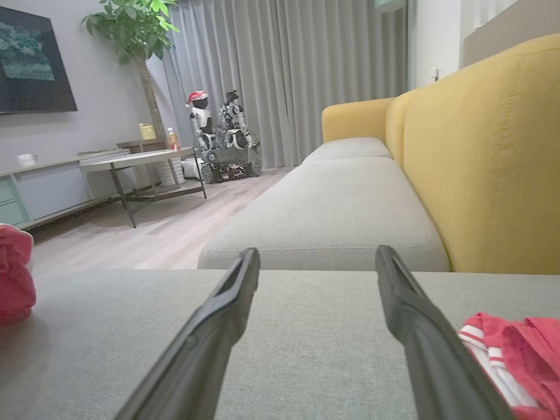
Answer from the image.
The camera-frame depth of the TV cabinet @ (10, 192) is 6 ft.
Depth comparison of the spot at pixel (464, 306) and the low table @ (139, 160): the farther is the low table @ (139, 160).
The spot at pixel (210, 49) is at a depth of 12 ft.
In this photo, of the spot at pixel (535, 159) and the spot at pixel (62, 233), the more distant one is the spot at pixel (62, 233).
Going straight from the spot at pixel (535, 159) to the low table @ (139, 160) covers 7 ft.
